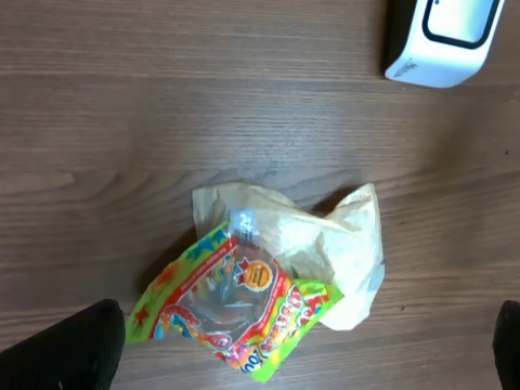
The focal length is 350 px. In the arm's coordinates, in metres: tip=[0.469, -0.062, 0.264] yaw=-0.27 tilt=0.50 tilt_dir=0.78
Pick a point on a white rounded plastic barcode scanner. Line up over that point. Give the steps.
White rounded plastic barcode scanner: at (440, 28)
Going straight down, the gripper lands at: (237, 226)
Error right in the picture ≈ 0.185 m
Error up in the picture ≈ 0.185 m
Picture right, in the arm's axes = (cos(yaw), sin(yaw)) = (cos(-0.27), sin(-0.27)) = (0.964, -0.267)
Picture up, in the arm's axes = (-sin(yaw), cos(yaw)) = (0.267, 0.964)
Move = error right × picture right + error up × picture up = 0.185 × (0.964, -0.267) + 0.185 × (0.267, 0.964) = (0.228, 0.129) m
Goal = tip + move = (0.469, -0.062) + (0.228, 0.129) = (0.697, 0.067) m
Distance to move = √(0.228² + 0.129²) = 0.262 m
Lined up before the move (within 0.02 m)? 0.262 ≥ 0.02, so no
